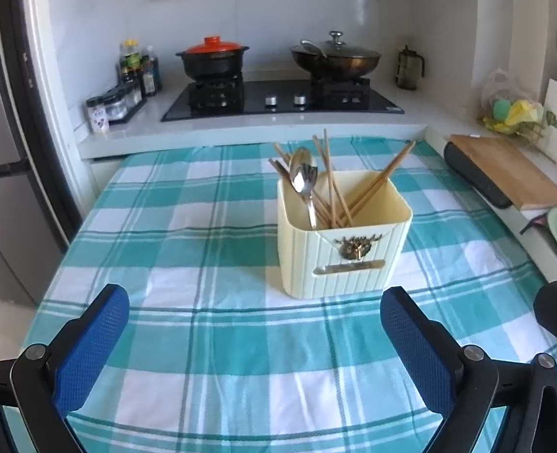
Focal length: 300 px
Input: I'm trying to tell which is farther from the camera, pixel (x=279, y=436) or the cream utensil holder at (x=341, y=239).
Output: The cream utensil holder at (x=341, y=239)
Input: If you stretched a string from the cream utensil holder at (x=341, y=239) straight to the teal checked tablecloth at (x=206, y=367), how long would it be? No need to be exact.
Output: 218mm
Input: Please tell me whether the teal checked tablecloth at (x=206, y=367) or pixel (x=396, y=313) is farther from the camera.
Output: The teal checked tablecloth at (x=206, y=367)
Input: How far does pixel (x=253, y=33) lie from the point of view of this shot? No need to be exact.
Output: 1057mm
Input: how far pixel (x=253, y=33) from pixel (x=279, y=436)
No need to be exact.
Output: 1291mm
